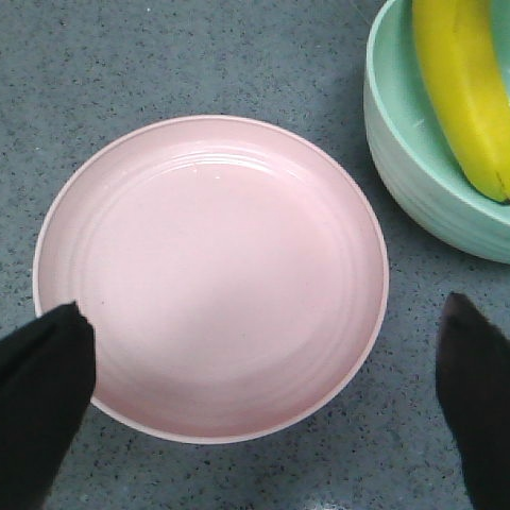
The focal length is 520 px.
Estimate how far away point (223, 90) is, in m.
0.382
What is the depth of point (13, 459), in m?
0.076
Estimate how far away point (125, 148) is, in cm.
32.2
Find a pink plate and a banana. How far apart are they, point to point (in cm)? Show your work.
Pink plate: at (218, 250), depth: about 32.0 cm
Banana: at (452, 29), depth: about 29.9 cm
Gap in the image plane: about 18.6 cm
Depth gap = 32.0 - 29.9 = 2.1 cm
Total distance = sqrt(gap in the image plane^2 + depth gap^2) = sqrt(18.6^2 + 2.1^2) = 18.7 cm
